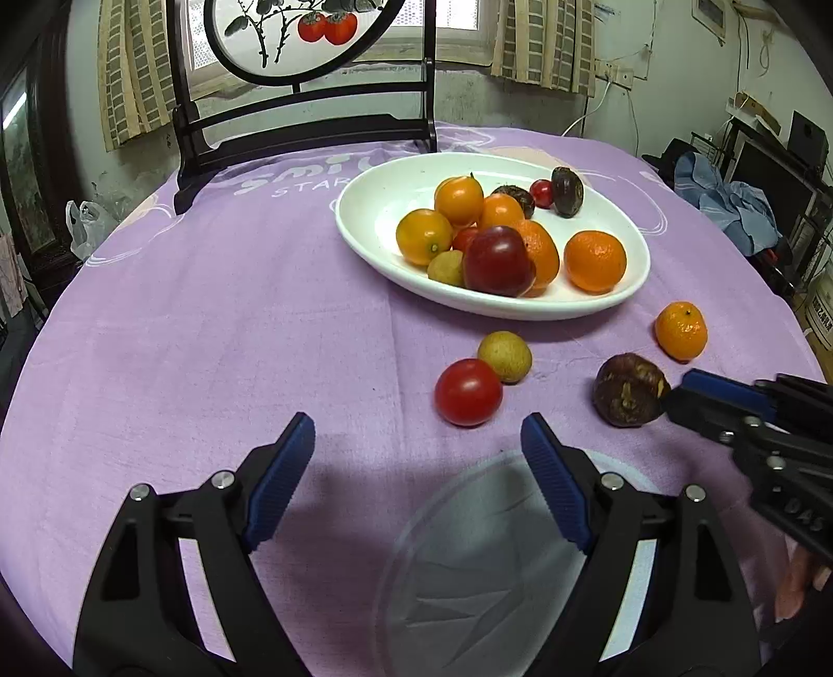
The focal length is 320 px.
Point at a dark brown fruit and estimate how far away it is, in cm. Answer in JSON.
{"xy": [629, 388], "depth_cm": 12.4}
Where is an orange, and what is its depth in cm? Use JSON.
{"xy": [681, 331], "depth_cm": 15.8}
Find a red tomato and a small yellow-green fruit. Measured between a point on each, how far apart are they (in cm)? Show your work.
Red tomato: at (467, 392), depth: about 13.1 cm
Small yellow-green fruit: at (504, 355), depth: about 14.8 cm
Difference across the image: about 2.5 cm
Depth difference = 14.8 - 13.1 = 1.7 cm
Total distance = sqrt(difference across the image^2 + depth difference^2) = sqrt(2.5^2 + 1.7^2) = 3.0 cm
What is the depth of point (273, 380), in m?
0.156
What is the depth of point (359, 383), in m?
0.158
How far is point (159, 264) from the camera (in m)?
0.223
